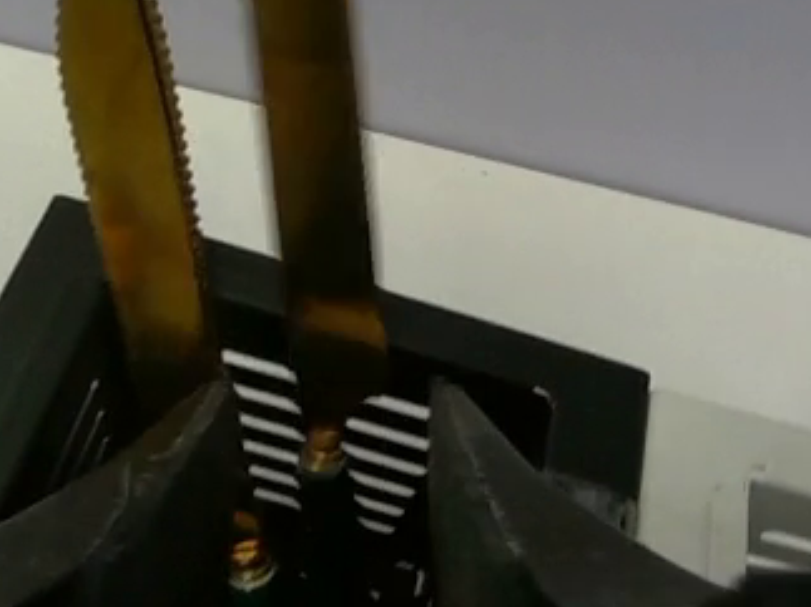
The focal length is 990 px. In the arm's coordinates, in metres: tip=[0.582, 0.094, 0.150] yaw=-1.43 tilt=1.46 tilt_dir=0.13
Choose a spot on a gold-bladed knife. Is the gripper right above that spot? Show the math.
Gold-bladed knife: at (119, 84)
Going straight down, the gripper lands at: (328, 408)
Offset right in the image ≈ -0.032 m
Offset up in the image ≈ 0.029 m
Image right, in the arm's axes = (cos(yaw), sin(yaw)) = (cos(-1.43), sin(-1.43)) = (0.140, -0.990)
Image up, in the arm's axes = (-sin(yaw), cos(yaw)) = (0.990, 0.140)
Move = offset right · image right + offset up · image up = -0.032 · (0.140, -0.990) + 0.029 · (0.990, 0.140) = (0.024, 0.036) m
New position = tip + move = (0.582, 0.094) + (0.024, 0.036) = (0.606, 0.130) m
Distance to move = √(0.024² + 0.036²) = 0.043 m
Lined up (within 0.02 m)? 0.043 ≥ 0.02, so no
